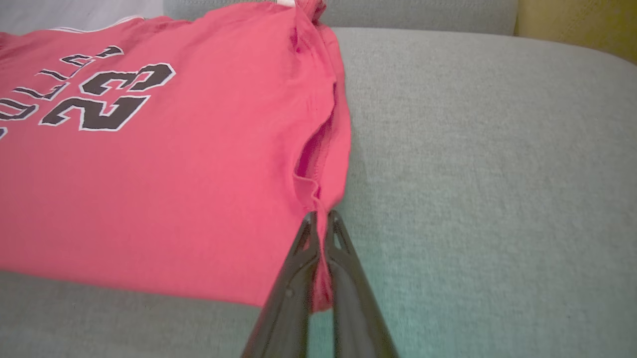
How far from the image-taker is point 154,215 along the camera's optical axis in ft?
0.465

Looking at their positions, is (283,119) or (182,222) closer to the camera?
(182,222)

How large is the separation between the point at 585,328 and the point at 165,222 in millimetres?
245

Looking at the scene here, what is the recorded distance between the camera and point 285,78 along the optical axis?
18.3 cm

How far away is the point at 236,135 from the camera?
6.38 inches

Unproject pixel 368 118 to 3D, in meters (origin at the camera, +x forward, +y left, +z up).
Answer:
(0.186, -0.038, 0.062)

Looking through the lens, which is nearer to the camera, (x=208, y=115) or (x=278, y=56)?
(x=208, y=115)

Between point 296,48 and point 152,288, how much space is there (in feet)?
0.664

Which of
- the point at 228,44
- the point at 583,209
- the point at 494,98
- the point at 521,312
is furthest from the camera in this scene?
the point at 228,44

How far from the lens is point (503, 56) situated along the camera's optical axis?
0.733 ft

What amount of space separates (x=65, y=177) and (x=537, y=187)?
12.28 inches

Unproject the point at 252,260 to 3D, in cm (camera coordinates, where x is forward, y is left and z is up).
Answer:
(12.6, 3.4, -3.2)

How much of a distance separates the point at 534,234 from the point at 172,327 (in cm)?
22.1

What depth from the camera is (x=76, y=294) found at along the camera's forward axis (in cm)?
14.3

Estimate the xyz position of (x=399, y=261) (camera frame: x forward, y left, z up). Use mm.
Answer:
(144, -47, -37)

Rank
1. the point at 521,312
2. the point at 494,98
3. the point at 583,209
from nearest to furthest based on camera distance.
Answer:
the point at 521,312 → the point at 583,209 → the point at 494,98

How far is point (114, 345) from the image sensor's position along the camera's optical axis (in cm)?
13.3

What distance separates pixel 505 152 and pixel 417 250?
101 millimetres

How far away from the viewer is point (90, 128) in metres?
0.170

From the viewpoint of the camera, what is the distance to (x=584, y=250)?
0.144 metres

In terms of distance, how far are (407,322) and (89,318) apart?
0.183 meters

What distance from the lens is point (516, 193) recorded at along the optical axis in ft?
0.522

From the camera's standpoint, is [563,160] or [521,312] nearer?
[521,312]
